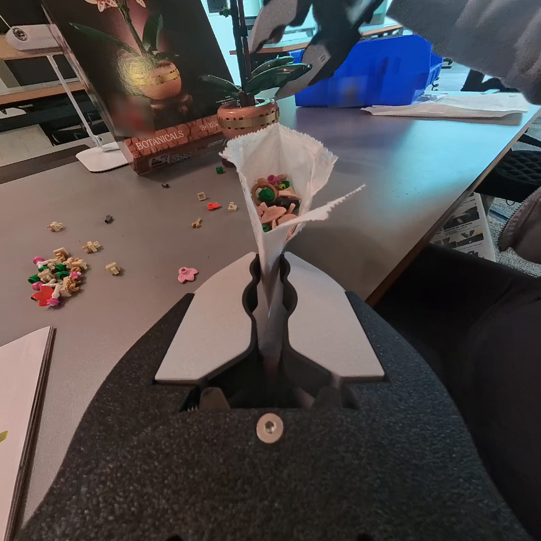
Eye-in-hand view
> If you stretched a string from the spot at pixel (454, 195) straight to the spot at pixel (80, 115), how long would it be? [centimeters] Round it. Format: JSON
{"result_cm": 57}
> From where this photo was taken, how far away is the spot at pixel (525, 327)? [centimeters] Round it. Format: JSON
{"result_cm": 19}
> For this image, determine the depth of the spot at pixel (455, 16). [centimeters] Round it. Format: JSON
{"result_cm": 23}
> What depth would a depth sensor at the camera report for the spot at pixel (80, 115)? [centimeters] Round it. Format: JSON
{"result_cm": 39}
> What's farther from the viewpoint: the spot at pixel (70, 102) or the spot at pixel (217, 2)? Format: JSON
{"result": "spot at pixel (217, 2)"}
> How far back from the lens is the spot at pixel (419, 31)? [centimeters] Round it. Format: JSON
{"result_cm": 25}
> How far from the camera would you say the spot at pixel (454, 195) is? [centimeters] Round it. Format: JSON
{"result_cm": 23}
